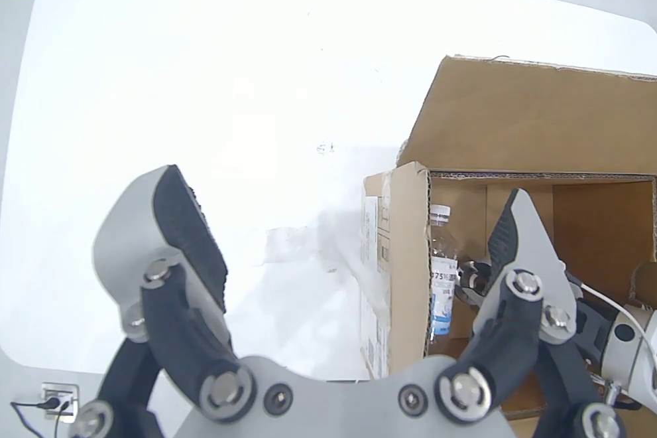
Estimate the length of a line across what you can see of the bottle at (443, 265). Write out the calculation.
Actual span: about 18.7 cm
Endpoints: (443, 344), (444, 205)
Span in pixels = sqrt((444 - 443)^2 + (344 - 205)^2) = 139 px
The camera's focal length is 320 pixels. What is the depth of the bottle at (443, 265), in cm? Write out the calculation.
Depth = focal length * actual span / span in pixels = 320 * 18.7 / 139 = 43.1 cm
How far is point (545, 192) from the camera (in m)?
0.48
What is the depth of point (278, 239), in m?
0.43
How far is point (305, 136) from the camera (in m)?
0.44
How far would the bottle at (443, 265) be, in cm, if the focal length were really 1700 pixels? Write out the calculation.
Depth = focal length * actual span / span in pixels = 1700 * 18.7 / 139 = 228.7 cm
